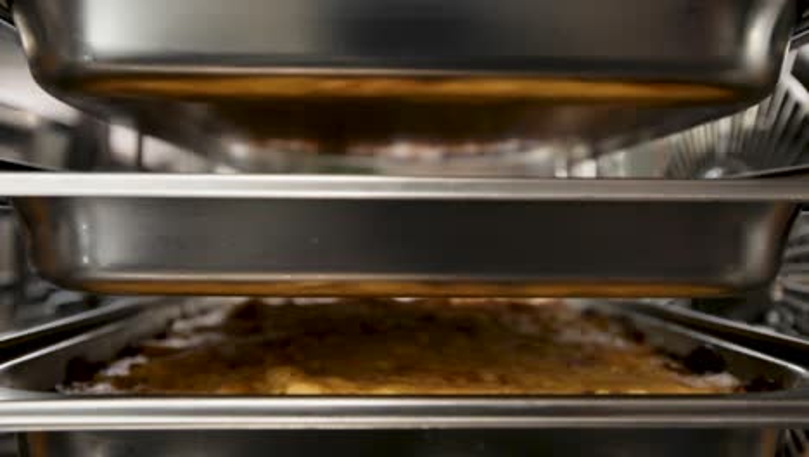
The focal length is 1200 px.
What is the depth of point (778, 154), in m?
0.519
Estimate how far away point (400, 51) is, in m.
0.379
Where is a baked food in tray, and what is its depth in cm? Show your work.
Position in the image: (400, 352)
Edge pixels: (63, 388), (732, 378)
Span in the image = sqrt((732 - 63)^2 + (388 - 378)^2) = 669 px
Real span ≈ 28.0 cm
Depth = focal length * real span / span in the image = 1200 * 28.0 / 669 = 50.2 cm
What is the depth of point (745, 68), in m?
0.382
